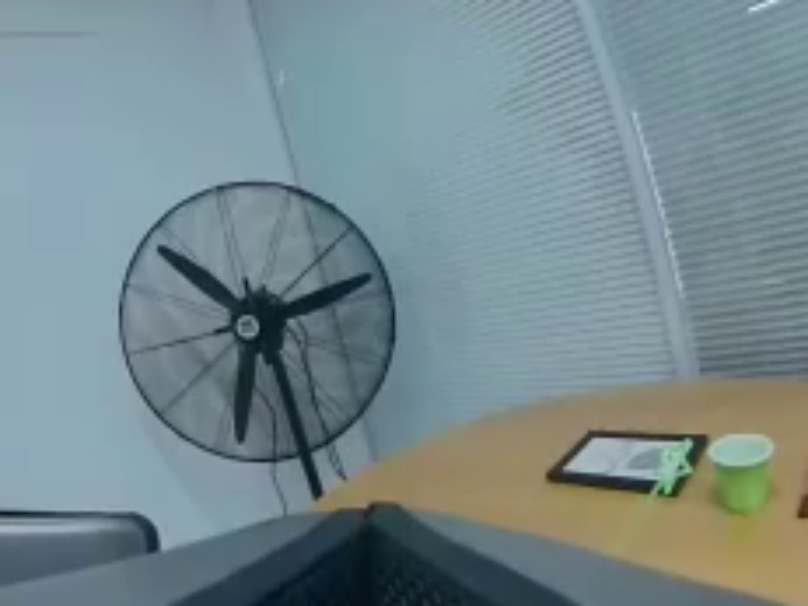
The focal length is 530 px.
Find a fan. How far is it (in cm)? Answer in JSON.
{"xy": [260, 306], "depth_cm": 142.7}
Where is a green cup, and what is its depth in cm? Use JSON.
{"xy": [739, 453], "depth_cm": 51.6}
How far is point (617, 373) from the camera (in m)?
1.15
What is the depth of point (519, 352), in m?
1.33
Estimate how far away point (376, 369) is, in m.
1.41
